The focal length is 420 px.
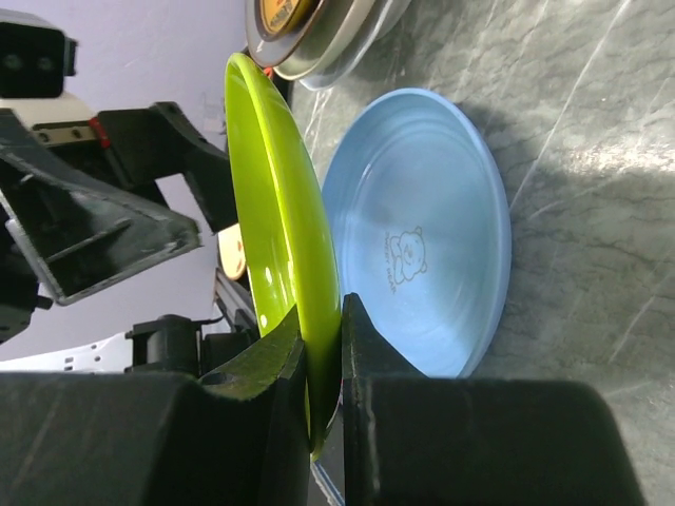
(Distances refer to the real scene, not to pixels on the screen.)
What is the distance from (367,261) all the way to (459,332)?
0.352 ft

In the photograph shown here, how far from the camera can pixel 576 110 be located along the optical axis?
17.9 centimetres

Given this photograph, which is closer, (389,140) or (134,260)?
(134,260)

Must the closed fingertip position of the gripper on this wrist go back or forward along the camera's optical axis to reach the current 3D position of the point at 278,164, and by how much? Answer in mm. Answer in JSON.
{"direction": "back", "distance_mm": 48}

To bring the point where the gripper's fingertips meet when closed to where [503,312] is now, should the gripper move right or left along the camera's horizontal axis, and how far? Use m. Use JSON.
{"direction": "right", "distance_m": 0.085}

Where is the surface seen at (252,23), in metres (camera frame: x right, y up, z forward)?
(-0.076, 0.185, 0.334)

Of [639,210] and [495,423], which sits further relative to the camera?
[639,210]

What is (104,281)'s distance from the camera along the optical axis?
207mm

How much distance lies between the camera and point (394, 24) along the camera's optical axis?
0.303 meters

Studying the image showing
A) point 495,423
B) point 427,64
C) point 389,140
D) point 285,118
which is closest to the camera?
point 495,423

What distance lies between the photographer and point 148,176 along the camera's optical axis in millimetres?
273

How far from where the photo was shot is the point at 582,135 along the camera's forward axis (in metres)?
0.176

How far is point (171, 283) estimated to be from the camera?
78.2cm

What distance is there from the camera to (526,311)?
0.648 feet

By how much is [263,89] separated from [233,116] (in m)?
0.074

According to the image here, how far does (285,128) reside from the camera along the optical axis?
10.8cm

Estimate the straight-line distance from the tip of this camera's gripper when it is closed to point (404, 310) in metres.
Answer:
0.132

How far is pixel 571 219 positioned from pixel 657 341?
0.189 ft

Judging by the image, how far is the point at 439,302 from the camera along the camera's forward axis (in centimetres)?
24.4

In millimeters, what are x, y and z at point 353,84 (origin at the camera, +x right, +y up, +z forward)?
(7, 144, 358)

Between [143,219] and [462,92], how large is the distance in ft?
0.612

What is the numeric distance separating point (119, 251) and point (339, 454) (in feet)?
0.606

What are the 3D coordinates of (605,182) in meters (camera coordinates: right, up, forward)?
(0.106, 0.028, 0.167)

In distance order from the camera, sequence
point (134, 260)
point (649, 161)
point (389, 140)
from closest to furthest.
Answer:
point (649, 161)
point (134, 260)
point (389, 140)

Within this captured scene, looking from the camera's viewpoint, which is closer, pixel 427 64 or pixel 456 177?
pixel 456 177

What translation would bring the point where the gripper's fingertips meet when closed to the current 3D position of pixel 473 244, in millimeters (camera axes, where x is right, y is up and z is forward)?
(74, 22, 75)

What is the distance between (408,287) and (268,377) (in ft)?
0.668
